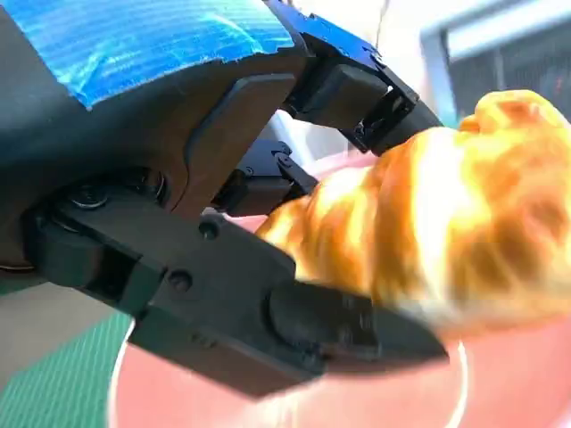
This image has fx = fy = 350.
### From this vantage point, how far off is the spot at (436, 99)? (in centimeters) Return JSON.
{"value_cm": 108.5}

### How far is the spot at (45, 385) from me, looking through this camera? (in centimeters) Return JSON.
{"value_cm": 33.6}

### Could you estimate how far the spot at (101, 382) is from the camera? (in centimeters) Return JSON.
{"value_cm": 30.0}

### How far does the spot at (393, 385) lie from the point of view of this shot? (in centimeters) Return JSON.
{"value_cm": 18.5}

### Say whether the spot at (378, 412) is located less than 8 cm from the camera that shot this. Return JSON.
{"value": false}

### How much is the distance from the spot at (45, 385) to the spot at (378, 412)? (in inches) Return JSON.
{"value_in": 12.9}

